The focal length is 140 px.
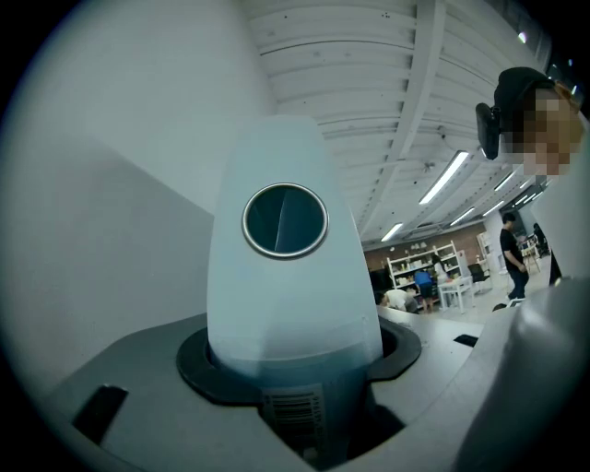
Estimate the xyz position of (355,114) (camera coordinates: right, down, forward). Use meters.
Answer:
(0.573, -1.188, 1.059)

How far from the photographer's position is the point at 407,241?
14.289 feet

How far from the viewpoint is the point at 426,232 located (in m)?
3.91

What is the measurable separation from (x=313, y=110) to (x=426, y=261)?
5.50 m

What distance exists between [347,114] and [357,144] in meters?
0.40

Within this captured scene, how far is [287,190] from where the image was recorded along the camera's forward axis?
0.09 metres

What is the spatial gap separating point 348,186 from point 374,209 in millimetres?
790

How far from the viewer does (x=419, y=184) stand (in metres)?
2.10

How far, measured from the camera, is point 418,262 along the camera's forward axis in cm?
387.5

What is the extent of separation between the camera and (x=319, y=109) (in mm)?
1017

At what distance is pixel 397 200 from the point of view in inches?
101.35

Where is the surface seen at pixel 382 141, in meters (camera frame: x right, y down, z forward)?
(1.015, -1.123, 1.329)

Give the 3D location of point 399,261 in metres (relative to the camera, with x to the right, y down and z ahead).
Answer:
(3.501, 0.895, 4.102)

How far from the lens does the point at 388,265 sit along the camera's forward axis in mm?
4122

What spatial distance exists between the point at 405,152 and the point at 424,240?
4.51 metres

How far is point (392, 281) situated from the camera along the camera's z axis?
3915 millimetres
